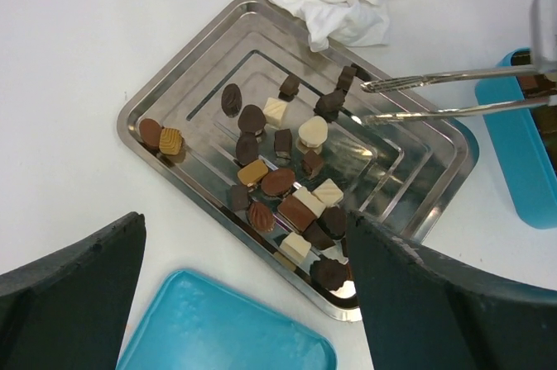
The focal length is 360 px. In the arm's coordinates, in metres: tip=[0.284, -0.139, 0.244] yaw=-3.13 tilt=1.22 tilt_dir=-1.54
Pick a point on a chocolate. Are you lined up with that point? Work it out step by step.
Chocolate: pixel (232, 101)
Going straight down, the gripper lands at: (257, 265)
Error right in the image ≈ -0.026 m
Error up in the image ≈ 0.182 m
Image right, in the arm's axes = (cos(yaw), sin(yaw)) = (cos(-3.13), sin(-3.13)) = (-1.000, -0.012)
Image up, in the arm's axes = (-sin(yaw), cos(yaw)) = (0.012, -1.000)
Move = error right × image right + error up × image up = -0.026 × (-1.000, -0.012) + 0.182 × (0.012, -1.000) = (0.028, -0.182) m
New position = tip + move = (0.284, -0.139) + (0.028, -0.182) = (0.312, -0.321) m
Distance to move = √(0.028² + (-0.182)²) = 0.184 m
Lined up (within 0.02 m)? 0.184 ≥ 0.02, so no
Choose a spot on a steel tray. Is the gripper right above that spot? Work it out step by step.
Steel tray: pixel (397, 167)
Going straight down, the gripper lands at: (257, 265)
Error right in the image ≈ 0.157 m
Error up in the image ≈ 0.103 m
Image right, in the arm's axes = (cos(yaw), sin(yaw)) = (cos(-3.13), sin(-3.13)) = (-1.000, -0.012)
Image up, in the arm's axes = (-sin(yaw), cos(yaw)) = (0.012, -1.000)
Move = error right × image right + error up × image up = 0.157 × (-1.000, -0.012) + 0.103 × (0.012, -1.000) = (-0.156, -0.105) m
New position = tip + move = (0.284, -0.139) + (-0.156, -0.105) = (0.128, -0.244) m
Distance to move = √((-0.156)² + (-0.105)²) = 0.188 m
Lined up (within 0.02 m)? 0.188 ≥ 0.02, so no
